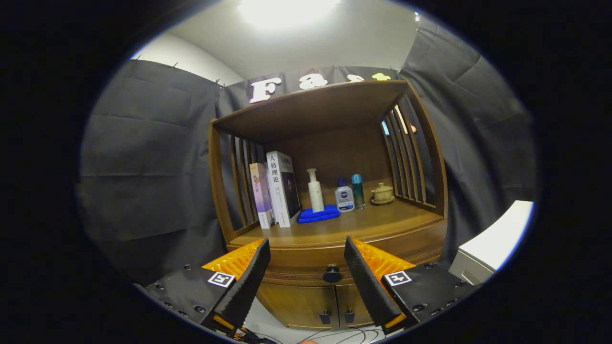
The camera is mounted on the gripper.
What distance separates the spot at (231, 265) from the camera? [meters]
0.082m
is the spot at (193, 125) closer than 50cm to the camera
nope
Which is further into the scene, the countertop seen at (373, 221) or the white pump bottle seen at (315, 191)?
the white pump bottle
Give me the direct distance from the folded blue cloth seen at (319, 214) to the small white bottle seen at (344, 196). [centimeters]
12.1cm
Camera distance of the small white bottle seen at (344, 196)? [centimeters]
56.0cm
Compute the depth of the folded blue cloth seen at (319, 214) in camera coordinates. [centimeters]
52.9cm
